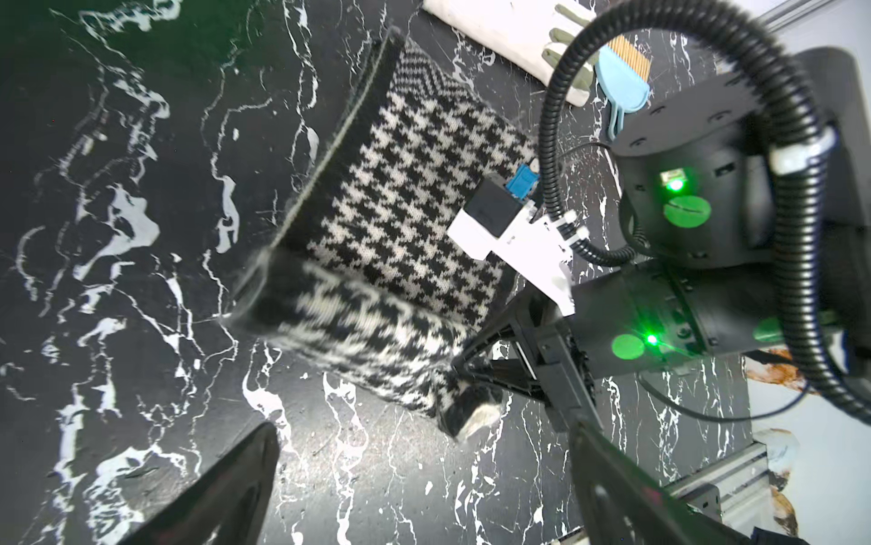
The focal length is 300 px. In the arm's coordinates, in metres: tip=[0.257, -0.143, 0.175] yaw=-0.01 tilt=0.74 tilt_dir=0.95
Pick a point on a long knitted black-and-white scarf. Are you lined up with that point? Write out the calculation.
Long knitted black-and-white scarf: pixel (364, 292)
Where the gripper would land if lowered vertically: (340, 367)
Offset right in the picture ~ 0.014 m
Offset up in the picture ~ 0.048 m
Picture right, in the arm's axes = (cos(yaw), sin(yaw)) = (cos(-0.01), sin(-0.01)) = (1.000, -0.010)
Picture up, in the arm's axes = (-sin(yaw), cos(yaw)) = (0.010, 1.000)
Move = offset right * picture right + offset up * picture up = 0.014 * (1.000, -0.010) + 0.048 * (0.010, 1.000) = (0.014, 0.048) m
Goal = tip + move = (0.257, -0.143) + (0.014, 0.048) = (0.271, -0.095) m
Length of the move = sqrt(0.014**2 + 0.048**2) = 0.050 m
Lined up (within 0.02 m)? 0.050 >= 0.02, so no
